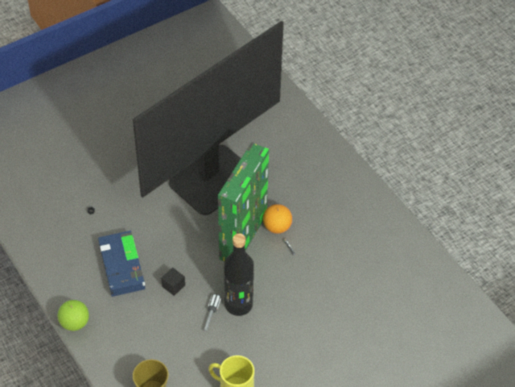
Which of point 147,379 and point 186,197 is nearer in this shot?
point 147,379

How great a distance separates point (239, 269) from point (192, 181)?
19.39 inches

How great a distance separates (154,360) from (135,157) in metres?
0.73

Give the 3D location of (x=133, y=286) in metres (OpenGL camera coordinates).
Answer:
(-0.331, -0.247, -3.063)

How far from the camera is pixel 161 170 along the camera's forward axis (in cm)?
307.2

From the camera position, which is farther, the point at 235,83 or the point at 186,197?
the point at 186,197

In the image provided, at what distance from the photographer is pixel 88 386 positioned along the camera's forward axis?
3690mm

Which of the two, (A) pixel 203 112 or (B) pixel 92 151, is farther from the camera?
(B) pixel 92 151

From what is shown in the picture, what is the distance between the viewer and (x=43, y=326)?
382.3 centimetres

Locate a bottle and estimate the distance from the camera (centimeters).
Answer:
[238, 279], 290.5 centimeters

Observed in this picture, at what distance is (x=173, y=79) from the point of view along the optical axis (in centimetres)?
355.5

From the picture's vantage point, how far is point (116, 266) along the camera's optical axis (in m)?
3.09

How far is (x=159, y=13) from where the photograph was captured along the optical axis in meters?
3.68

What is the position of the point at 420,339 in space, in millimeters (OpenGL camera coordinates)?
(426, -380, -3012)

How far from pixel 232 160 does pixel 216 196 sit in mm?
137

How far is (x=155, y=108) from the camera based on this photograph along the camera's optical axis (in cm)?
287.3

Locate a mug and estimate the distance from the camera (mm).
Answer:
(234,372), 2908 mm

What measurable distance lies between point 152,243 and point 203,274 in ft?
0.58

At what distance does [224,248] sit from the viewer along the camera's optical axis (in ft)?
10.16
